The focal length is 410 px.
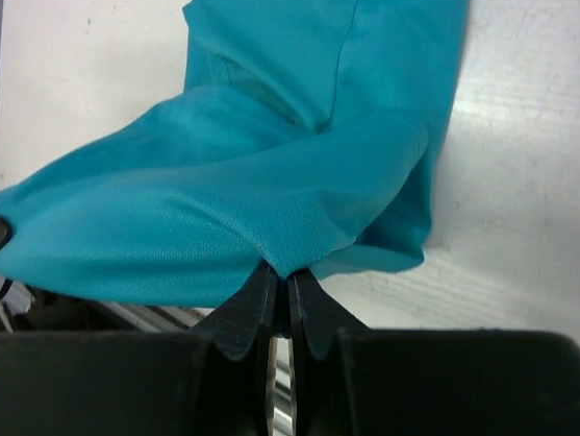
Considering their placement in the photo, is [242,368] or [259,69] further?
[259,69]

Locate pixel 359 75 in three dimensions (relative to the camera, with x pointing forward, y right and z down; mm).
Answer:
(252, 43, -88)

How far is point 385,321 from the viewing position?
0.883 feet

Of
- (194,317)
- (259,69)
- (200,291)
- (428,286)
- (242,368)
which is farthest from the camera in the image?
(194,317)

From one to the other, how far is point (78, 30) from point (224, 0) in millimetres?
209

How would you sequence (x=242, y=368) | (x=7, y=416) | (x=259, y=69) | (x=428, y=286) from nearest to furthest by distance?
(x=7, y=416) → (x=242, y=368) → (x=428, y=286) → (x=259, y=69)

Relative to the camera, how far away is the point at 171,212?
0.156 meters

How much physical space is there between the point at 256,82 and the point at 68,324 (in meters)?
0.303

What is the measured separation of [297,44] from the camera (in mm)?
279

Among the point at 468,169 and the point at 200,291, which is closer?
the point at 200,291

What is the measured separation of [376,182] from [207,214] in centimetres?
8.5

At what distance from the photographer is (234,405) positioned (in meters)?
0.052

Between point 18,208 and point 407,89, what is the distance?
0.229 m

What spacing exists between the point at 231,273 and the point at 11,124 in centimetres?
51.1

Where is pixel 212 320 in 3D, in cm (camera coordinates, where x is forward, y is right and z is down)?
(8.7, -1.6, 2.2)

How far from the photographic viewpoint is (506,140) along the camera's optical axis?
0.736 ft

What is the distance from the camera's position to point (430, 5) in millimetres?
231

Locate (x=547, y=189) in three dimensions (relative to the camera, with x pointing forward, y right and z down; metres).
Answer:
(0.216, 0.136, -0.015)

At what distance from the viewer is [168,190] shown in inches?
6.23

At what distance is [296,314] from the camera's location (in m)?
0.091

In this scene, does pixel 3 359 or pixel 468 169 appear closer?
pixel 3 359

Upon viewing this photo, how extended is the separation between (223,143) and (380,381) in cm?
23.9

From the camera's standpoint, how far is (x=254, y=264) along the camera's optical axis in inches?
5.53
